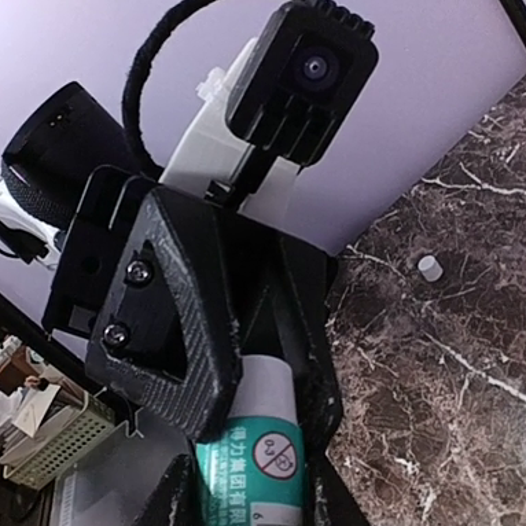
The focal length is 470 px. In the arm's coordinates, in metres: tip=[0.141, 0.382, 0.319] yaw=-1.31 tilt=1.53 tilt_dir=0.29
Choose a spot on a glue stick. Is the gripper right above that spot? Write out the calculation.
Glue stick: pixel (253, 467)
Going straight down, the gripper lands at: (250, 473)
Error right in the image ≈ 0.009 m
Error up in the image ≈ -0.009 m
Image right, in the arm's axes = (cos(yaw), sin(yaw)) = (cos(-1.31), sin(-1.31)) = (0.258, -0.966)
Image up, in the arm's axes = (-sin(yaw), cos(yaw)) = (0.966, 0.258)
Move = error right × image right + error up × image up = 0.009 × (0.258, -0.966) + (-0.009) × (0.966, 0.258) = (-0.006, -0.011) m
New position = tip + move = (0.141, 0.382) + (-0.006, -0.011) = (0.135, 0.371) m
Distance to move = √((-0.006)² + (-0.011)²) = 0.013 m
Lined up (within 0.02 m)? 0.013 < 0.02, so yes
